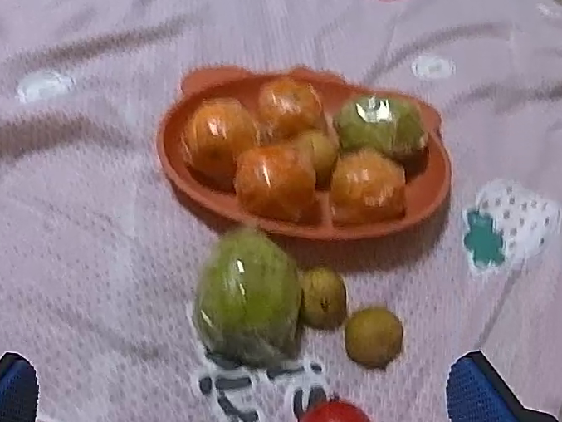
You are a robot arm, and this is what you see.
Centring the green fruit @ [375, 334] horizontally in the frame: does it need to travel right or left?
left
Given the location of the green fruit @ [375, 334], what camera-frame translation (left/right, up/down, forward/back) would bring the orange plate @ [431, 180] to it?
45mm to the left, 70mm down, 52mm back
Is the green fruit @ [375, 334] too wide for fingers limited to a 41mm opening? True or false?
false
